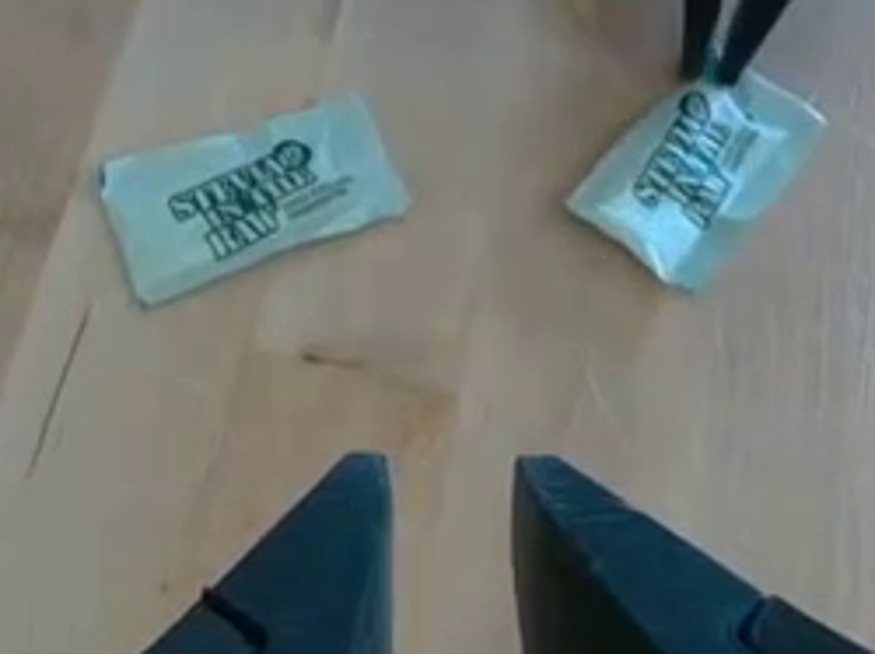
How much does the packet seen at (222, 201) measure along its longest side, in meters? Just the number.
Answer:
0.061
